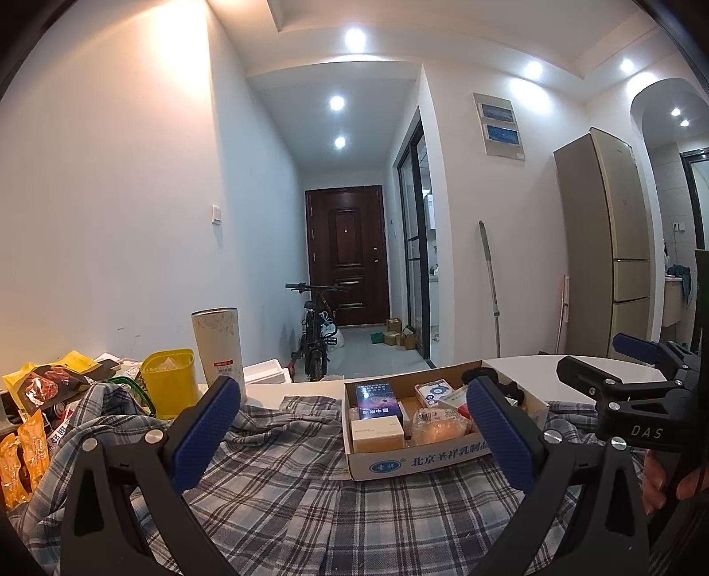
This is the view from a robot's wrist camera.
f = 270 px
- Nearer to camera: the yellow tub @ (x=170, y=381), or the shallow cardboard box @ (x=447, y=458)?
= shallow cardboard box
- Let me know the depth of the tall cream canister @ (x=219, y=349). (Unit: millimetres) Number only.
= 395
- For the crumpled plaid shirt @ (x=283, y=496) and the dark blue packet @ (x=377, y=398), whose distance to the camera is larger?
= dark blue packet
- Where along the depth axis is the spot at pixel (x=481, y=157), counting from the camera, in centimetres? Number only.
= 142.6
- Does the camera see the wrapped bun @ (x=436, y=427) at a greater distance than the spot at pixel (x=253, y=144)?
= No
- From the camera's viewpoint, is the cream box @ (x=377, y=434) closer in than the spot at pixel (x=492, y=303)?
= Yes
